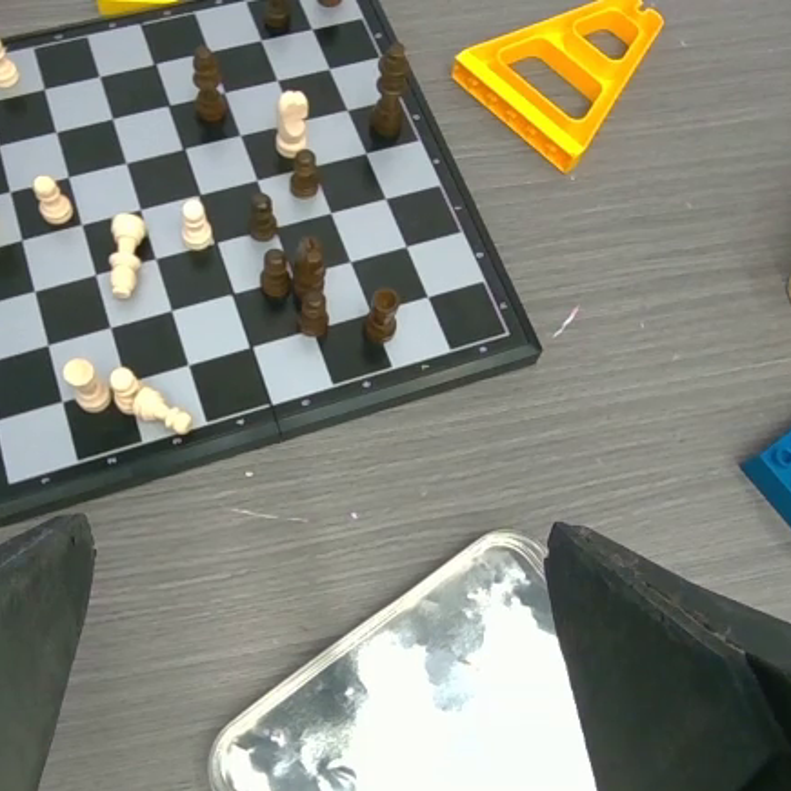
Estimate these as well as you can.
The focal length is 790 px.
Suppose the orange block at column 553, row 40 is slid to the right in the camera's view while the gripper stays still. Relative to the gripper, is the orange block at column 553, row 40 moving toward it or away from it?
away from it

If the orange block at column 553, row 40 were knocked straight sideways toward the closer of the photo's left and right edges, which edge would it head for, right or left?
right

